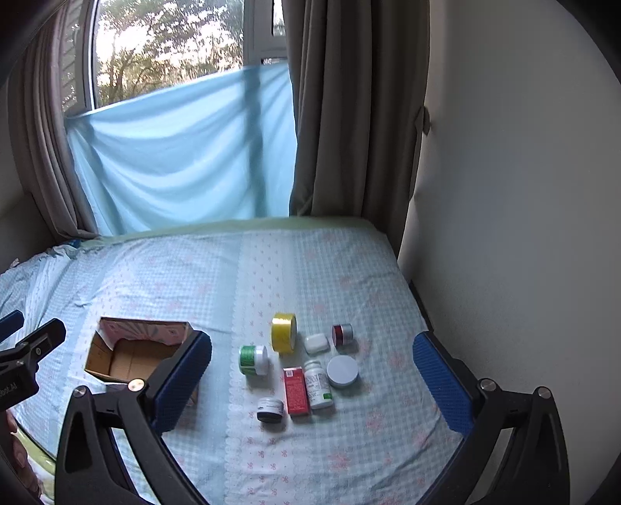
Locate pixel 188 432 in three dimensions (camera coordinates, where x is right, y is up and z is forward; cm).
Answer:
(-26.6, -36.4, 37.2)

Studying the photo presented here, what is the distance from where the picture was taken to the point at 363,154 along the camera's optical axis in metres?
0.79

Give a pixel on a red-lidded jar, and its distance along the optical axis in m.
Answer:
(342, 334), 0.525 m

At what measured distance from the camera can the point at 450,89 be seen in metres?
0.49

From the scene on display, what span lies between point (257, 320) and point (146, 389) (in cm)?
55.1

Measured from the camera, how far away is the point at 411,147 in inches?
28.14

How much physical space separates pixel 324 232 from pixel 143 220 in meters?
1.02

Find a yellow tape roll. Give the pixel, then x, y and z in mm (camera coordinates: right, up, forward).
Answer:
(284,332), at (-55, -141, 488)

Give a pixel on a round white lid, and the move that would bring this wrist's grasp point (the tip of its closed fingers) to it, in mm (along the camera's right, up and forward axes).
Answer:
(342, 371), offset (66, -192, 347)

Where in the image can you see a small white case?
(316,343)

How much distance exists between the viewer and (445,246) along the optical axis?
2.286ft

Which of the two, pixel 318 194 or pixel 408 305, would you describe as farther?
pixel 318 194

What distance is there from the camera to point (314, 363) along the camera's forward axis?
1.590 ft

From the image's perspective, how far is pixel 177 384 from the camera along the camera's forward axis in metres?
0.08

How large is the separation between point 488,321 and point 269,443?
612mm

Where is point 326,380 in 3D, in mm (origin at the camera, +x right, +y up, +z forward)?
(33, -239, 458)

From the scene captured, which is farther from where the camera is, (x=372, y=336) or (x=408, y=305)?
(x=408, y=305)

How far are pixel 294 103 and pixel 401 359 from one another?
853 millimetres

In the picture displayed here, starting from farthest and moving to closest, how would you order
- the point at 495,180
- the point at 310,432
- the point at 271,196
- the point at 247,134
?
1. the point at 271,196
2. the point at 247,134
3. the point at 495,180
4. the point at 310,432

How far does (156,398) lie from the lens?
0.200 feet

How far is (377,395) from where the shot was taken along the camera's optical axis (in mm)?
451

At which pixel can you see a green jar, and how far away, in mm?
(253, 359), 462 mm

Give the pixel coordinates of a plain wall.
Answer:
(524, 194)
